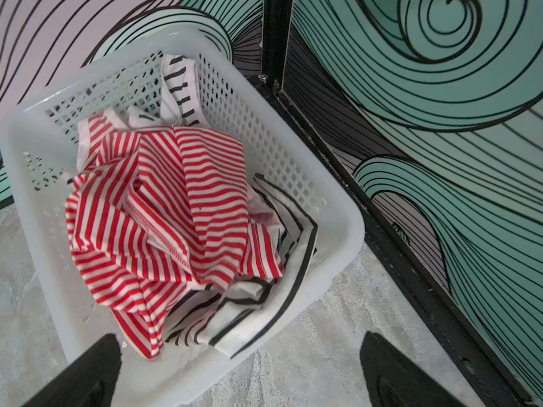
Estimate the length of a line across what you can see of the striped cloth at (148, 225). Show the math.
True size ≈ 17.4 cm
Edge pixels: (73, 257), (247, 185)
Size in pixels = sqrt((247 - 73)^2 + (257 - 185)^2) = 188 px
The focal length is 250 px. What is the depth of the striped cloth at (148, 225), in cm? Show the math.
Distance = focal length * true size / size in pixels = 250 * 17.4 / 188 = 23.1 cm
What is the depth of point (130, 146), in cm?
28.4
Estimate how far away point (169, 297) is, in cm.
23.0
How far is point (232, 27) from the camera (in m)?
0.38
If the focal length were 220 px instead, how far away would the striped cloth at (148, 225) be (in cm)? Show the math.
Distance = focal length * true size / size in pixels = 220 * 17.4 / 188 = 20.4 cm
